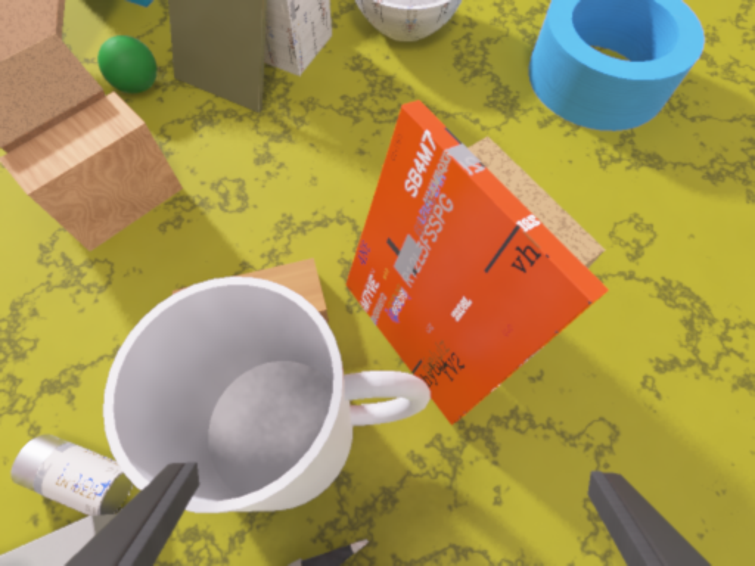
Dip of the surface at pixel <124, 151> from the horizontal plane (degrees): 90 deg
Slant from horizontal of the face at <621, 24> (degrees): 90 deg
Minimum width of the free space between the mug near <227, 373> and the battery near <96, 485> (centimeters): 3.4 cm
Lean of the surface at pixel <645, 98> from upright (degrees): 0 deg
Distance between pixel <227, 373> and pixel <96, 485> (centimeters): 7.9 cm
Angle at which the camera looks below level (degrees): 65 deg
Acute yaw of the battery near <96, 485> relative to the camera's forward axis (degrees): 72 deg
